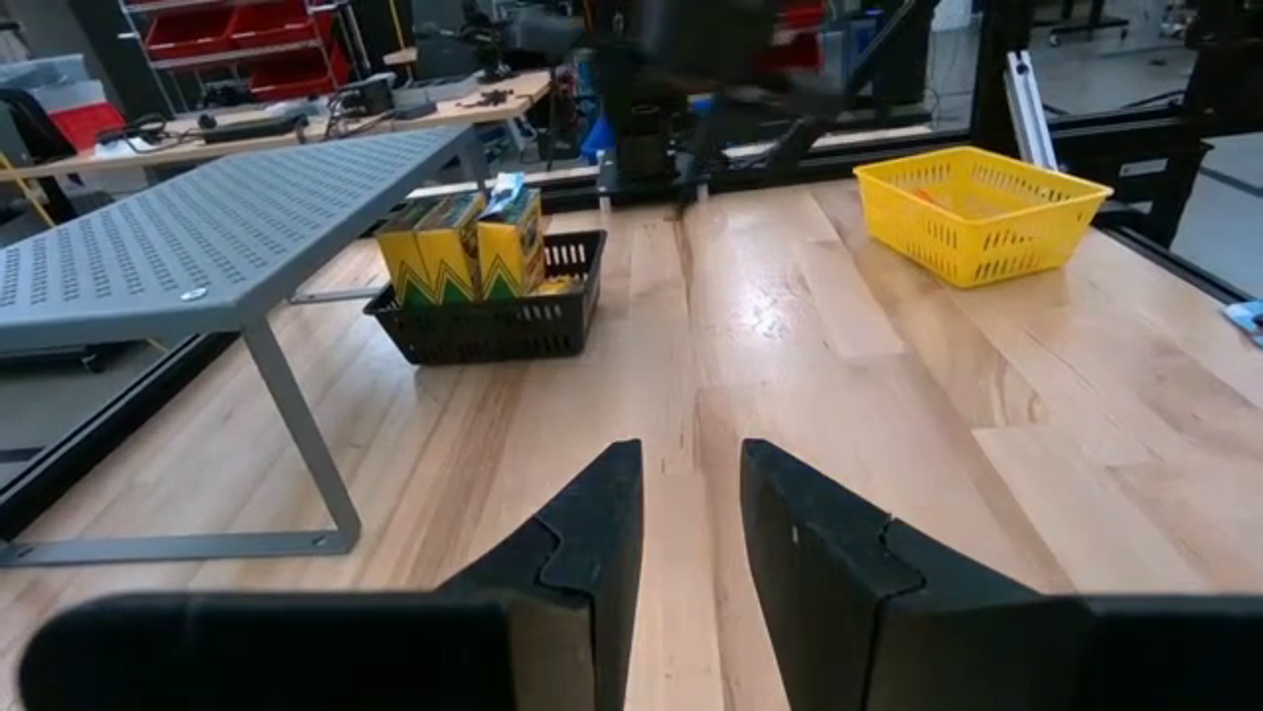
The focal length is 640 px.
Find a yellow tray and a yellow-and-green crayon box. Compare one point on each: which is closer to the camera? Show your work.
Yellow tray: pixel (928, 206), depth ~ 45.5 cm
Yellow-and-green crayon box: pixel (427, 239), depth ~ 41.3 cm
Depths: 41.3 < 45.5
Closer: yellow-and-green crayon box
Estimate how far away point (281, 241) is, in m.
0.304
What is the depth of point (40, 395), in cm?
216.6
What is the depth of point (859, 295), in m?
0.465
